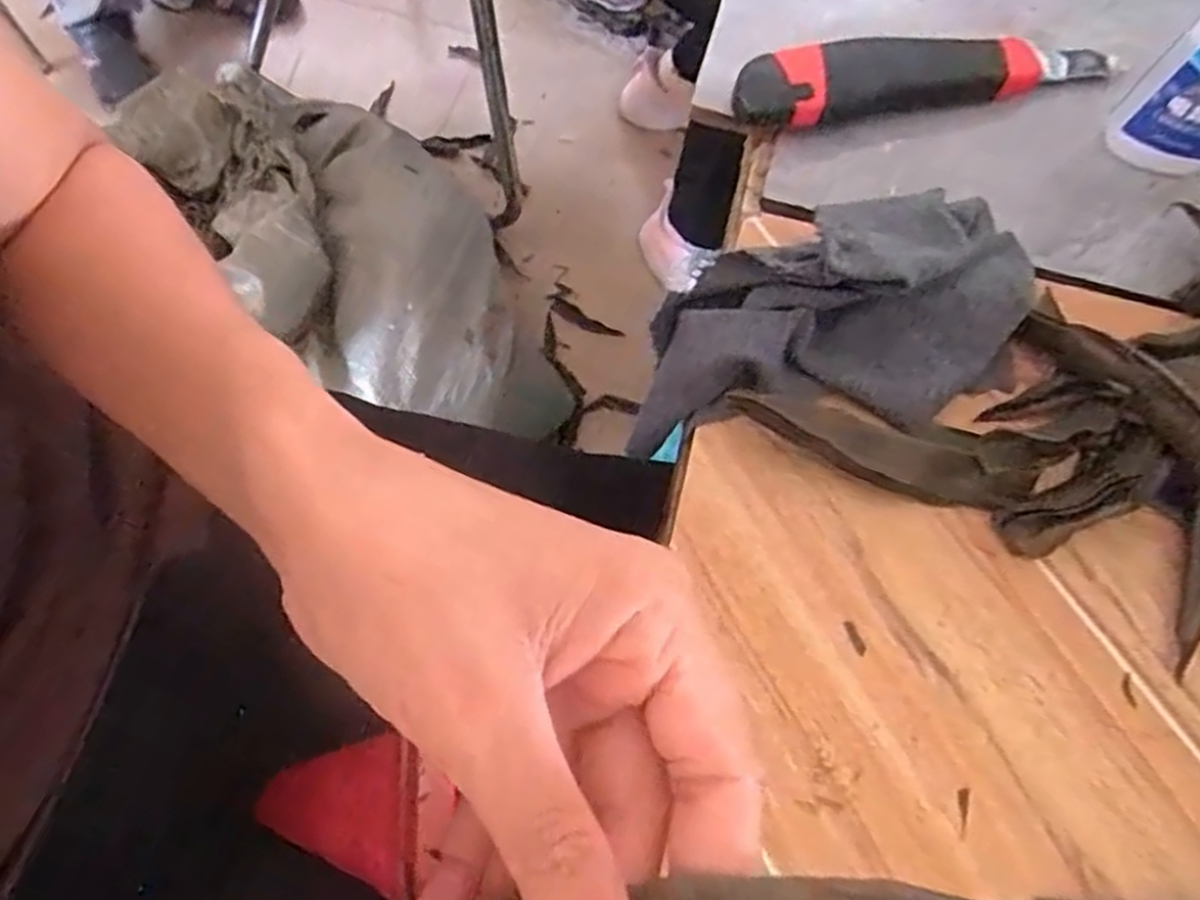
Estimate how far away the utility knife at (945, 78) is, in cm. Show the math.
Edge pixels: (730, 107), (1106, 55)
Actual size across the view ≈ 17.3 cm
Apparent size = √((1106 − 730)² + (107 − 55)²) = 380 px
Focal length ≈ 790 px
Depth = focal length × actual size ÷ apparent size = 790 × 17.3 ÷ 380 = 36.0 cm
